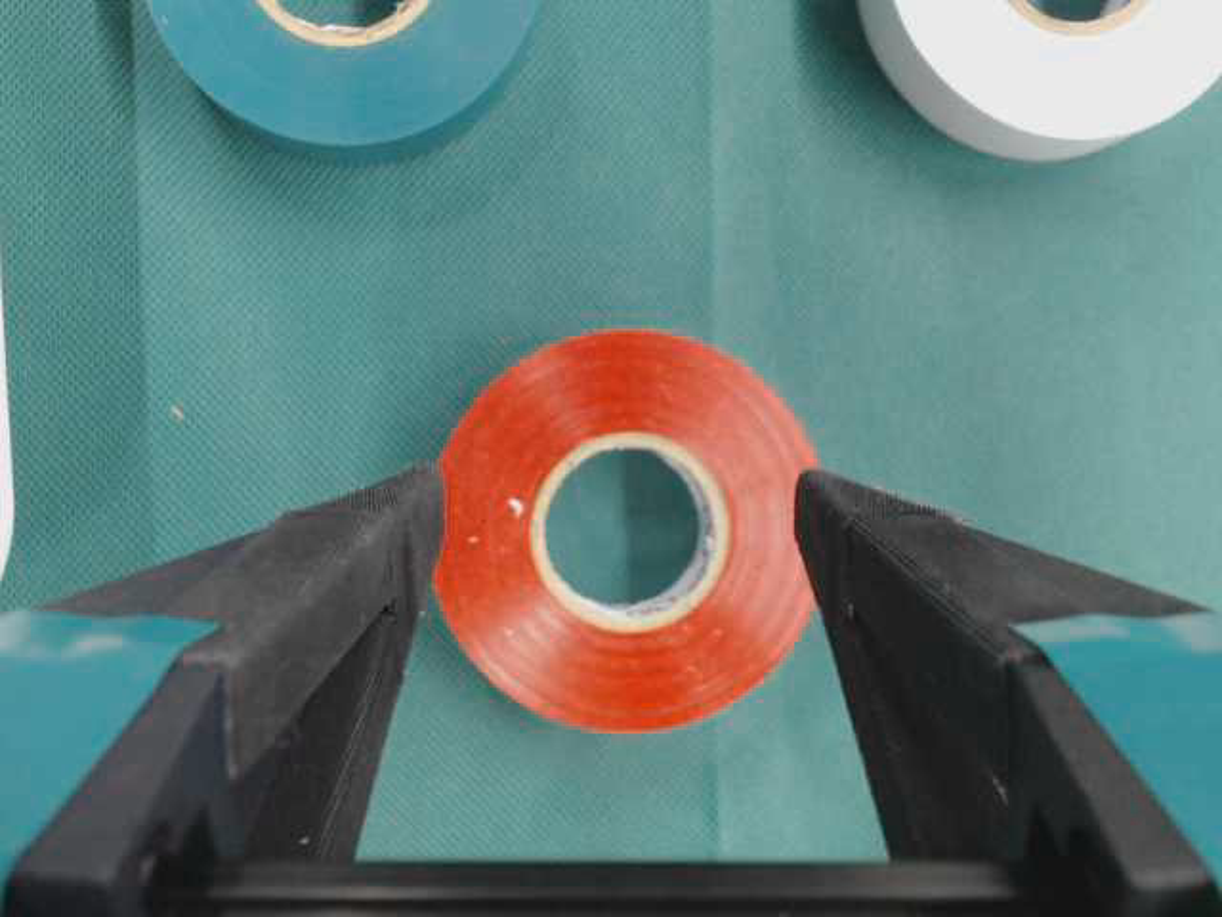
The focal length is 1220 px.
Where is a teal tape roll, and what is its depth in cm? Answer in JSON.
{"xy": [384, 85], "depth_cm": 22.2}
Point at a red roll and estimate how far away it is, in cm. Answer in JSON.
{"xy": [655, 663], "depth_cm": 22.5}
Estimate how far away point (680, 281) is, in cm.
24.3
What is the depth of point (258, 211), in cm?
23.5
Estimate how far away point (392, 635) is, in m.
0.142
